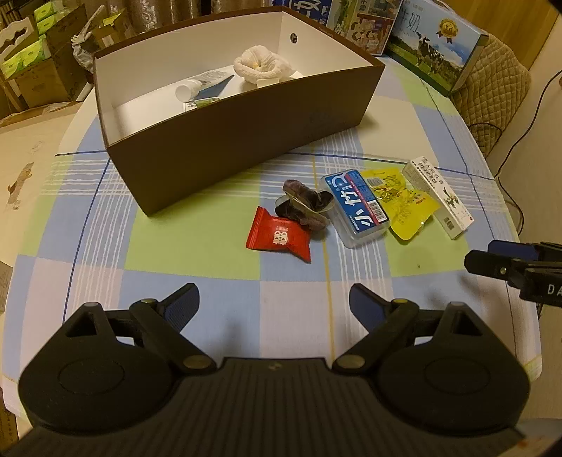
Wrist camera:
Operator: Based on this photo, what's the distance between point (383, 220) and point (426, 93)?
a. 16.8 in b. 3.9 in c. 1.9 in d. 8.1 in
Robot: a
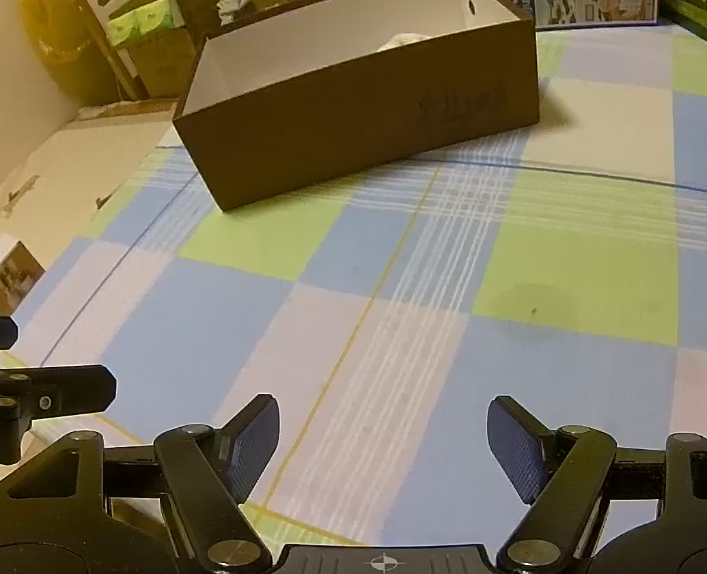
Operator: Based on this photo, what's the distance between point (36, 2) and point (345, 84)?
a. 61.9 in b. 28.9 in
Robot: a
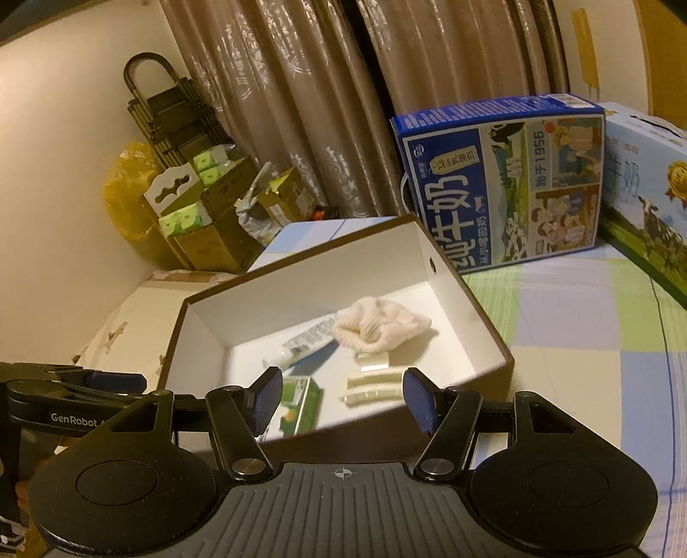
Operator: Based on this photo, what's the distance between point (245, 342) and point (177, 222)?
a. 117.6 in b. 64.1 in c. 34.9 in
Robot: c
